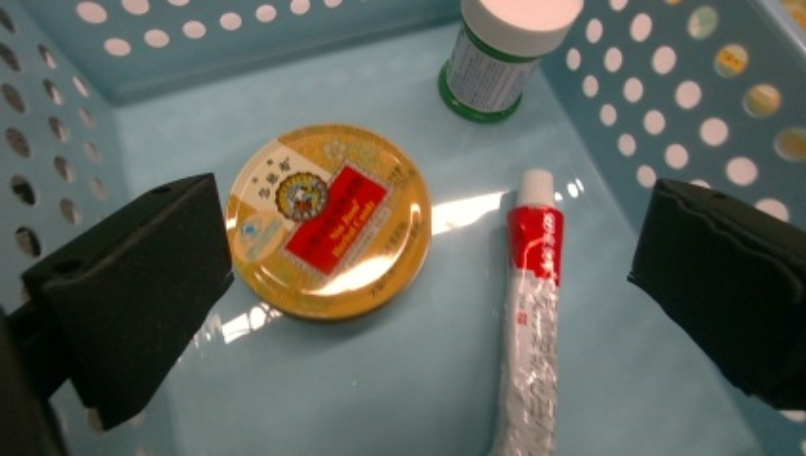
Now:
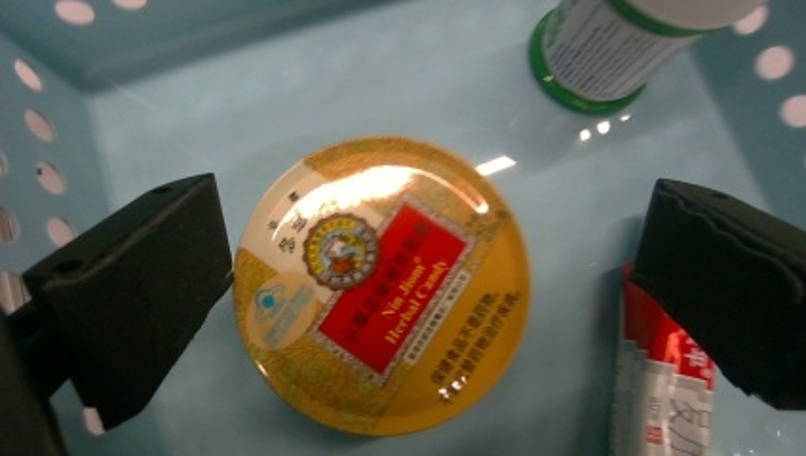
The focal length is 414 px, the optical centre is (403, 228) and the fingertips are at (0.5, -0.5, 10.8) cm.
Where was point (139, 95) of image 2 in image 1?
[154, 109]
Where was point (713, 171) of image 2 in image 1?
[570, 161]
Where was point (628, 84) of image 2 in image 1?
[500, 98]
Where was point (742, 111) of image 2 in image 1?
[582, 119]
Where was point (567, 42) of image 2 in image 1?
[457, 71]
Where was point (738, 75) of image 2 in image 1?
[575, 94]
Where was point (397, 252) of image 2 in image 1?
[340, 196]
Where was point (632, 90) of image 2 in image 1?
[507, 104]
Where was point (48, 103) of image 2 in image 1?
[92, 107]
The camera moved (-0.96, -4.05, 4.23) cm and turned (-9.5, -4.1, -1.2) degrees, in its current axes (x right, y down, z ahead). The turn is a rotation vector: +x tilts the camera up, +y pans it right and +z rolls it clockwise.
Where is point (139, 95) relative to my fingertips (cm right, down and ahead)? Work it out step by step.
In image 1: (154, 109)
Lens distortion: small
Corrected for the turn = (154, 109) rotated by (9.5, 4.1, 1.2) degrees = (182, 32)
Shift in y = 32 - 95 = -63 px
Pixels from centre = 32 - 228 = -196 px
Depth = (focal length × move down - pixels from centre × move ahead) / shift = (414 × (-4.05) - (-196) × 4.23) / (-63) = (-1676.7 - (-829.08)) / (-63) = -847.62 / (-63) = 13.5 cm
Right of the camera = (x - centre x) × depth / focal length = (139 - 403) × 13.5 / 414 = -8.6 cm
Down from the camera = (y - centre y) × depth / focal length = (95 - 228) × 13.5 / 414 = -4.3 cm
From the fingertips = (right, down, depth) - fingertips = (-8.6, -4.3, 13.5) - (0.5, -0.5, 10.8) = (-9.1, -3.8, 2.7) cm
Between the fingers? no
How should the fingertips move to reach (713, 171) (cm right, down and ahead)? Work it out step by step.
In image 1: (570, 161)
Lens distortion: small
Corrected for the turn = (570, 161) rotated by (9.5, 4.1, 1.2) degrees = (616, 89)
Shift in x = 616 - 713 = -97 px
Pixels from centre = 616 - 403 = 213 px
Depth = (focal length × move right - pixels from centre × move ahead) / shift = (414 × (-0.96) - 213 × 4.23) / (-97) = (-397.44 - 900.99) / (-97) = -1298.43 / (-97) = 13.4 cm
Right of the camera ≈ 10.2 cm
Down from the camera ≈ -1.8 cm
From the fingertips = (right, down, depth) - fingertips = (10.2, -1.8, 13.4) - (0.5, -0.5, 10.8) = (9.7, -1.3, 2.6) cm
Between the fingers? no
